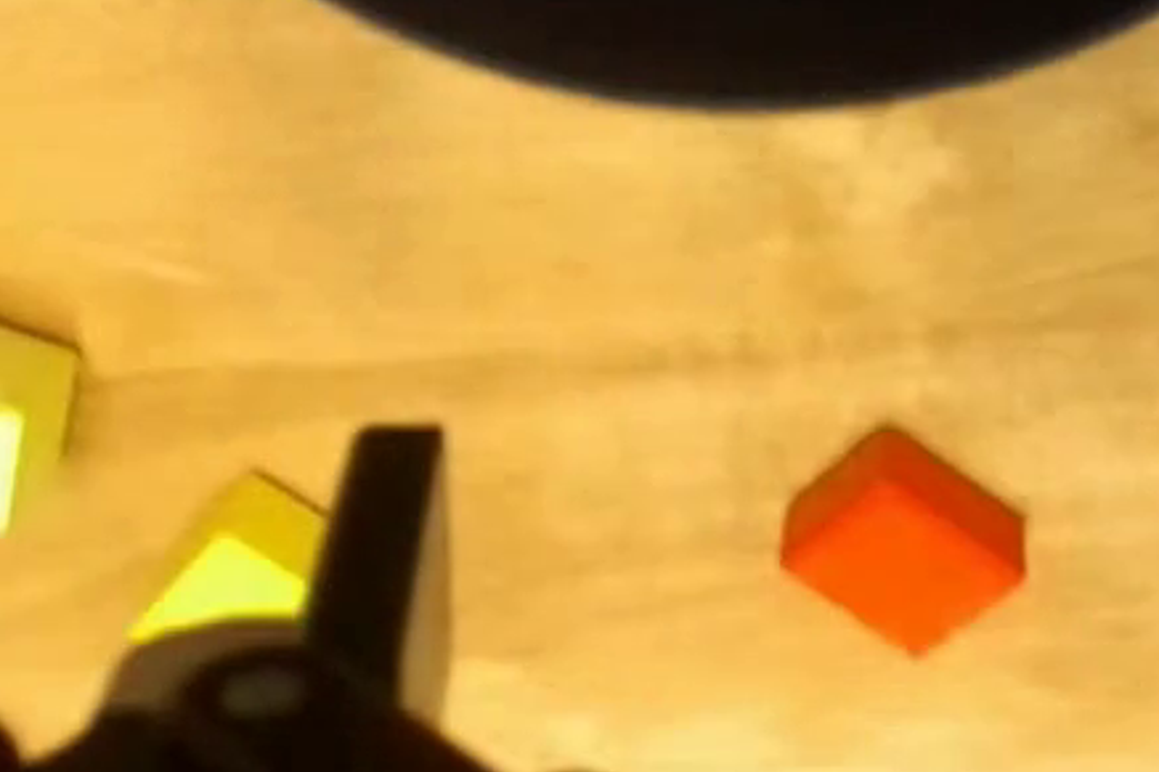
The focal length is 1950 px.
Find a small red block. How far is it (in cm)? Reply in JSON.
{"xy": [905, 545], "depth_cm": 32.6}
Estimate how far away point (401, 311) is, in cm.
33.3
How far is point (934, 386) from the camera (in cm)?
32.5
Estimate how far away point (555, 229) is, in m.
0.318
